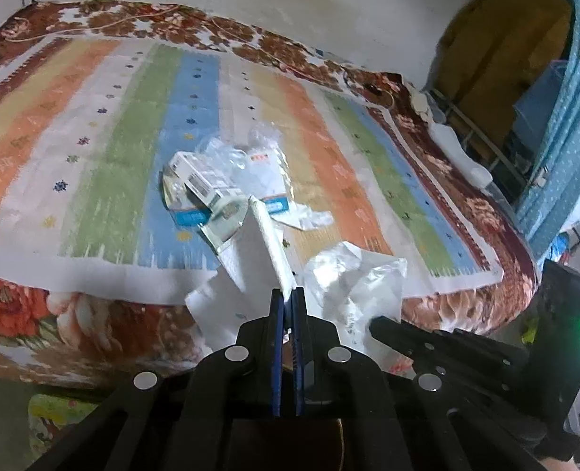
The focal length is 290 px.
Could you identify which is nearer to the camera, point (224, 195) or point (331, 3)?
point (224, 195)

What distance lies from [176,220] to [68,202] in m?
0.16

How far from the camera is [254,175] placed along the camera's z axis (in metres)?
0.42

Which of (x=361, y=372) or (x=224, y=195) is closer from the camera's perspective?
(x=361, y=372)

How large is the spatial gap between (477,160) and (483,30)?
2.197 feet

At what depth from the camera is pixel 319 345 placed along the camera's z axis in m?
0.09

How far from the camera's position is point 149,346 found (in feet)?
0.89

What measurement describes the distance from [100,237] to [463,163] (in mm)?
1220

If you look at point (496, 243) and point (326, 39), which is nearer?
point (496, 243)

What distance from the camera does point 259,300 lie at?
14.5 centimetres

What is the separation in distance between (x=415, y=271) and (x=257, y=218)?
461 mm

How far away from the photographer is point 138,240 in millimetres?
323

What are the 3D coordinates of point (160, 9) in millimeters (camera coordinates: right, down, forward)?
(-526, -921, 829)

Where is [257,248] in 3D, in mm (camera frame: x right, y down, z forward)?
(-16, 6, 143)

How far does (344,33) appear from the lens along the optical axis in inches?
43.12

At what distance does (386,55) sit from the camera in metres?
1.20

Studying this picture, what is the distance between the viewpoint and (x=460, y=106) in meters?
1.15
